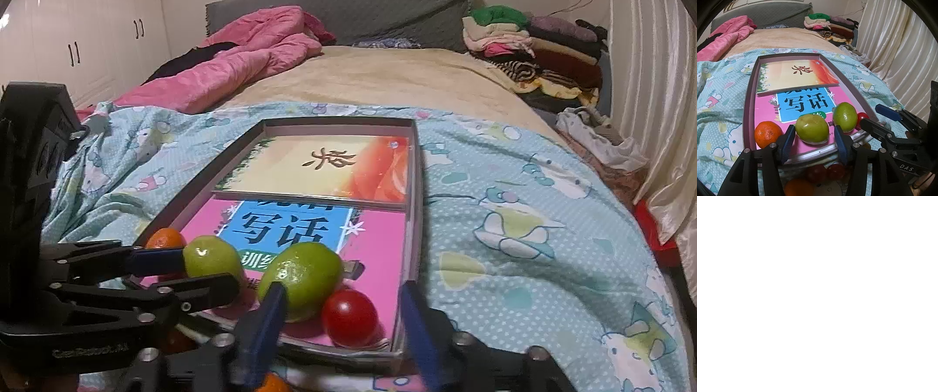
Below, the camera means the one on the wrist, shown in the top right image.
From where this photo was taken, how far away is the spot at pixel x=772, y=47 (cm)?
36.1 centimeters
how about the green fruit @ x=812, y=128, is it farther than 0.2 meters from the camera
No
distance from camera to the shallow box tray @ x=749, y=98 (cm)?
13.8 centimeters
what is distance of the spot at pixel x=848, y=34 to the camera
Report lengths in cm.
127.4 centimeters
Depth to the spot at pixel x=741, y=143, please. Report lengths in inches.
4.0 inches
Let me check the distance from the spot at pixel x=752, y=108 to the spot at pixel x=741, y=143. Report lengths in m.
0.067 meters
